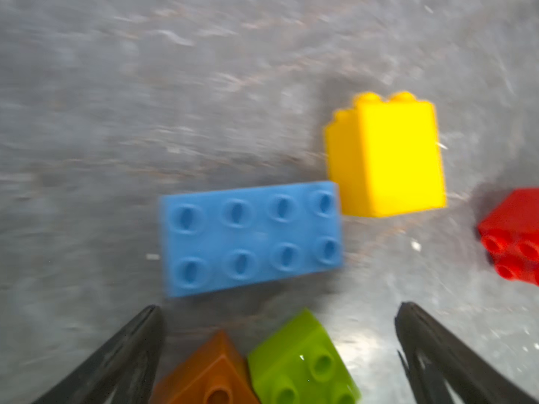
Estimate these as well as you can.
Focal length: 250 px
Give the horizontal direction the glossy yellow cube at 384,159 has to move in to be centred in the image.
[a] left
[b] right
a
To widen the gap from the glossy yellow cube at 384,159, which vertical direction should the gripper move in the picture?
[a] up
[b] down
b
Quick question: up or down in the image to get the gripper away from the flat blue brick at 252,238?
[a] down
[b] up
a
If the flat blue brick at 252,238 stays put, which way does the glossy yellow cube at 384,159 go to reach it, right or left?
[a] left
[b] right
a
